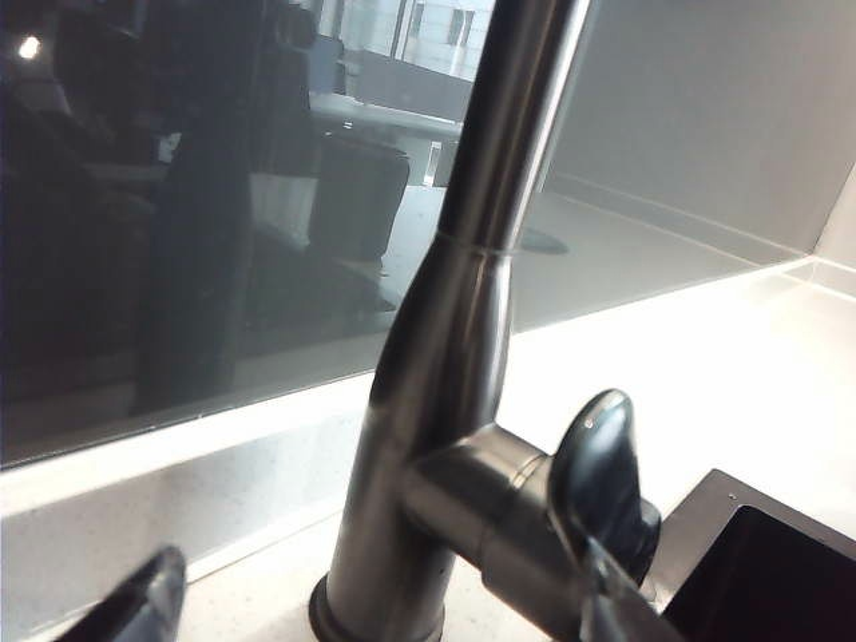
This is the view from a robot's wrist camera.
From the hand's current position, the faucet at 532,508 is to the right.
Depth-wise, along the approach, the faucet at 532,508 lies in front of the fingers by 5 cm.
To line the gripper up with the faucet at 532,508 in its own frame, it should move 3 cm to the right and 4 cm down.
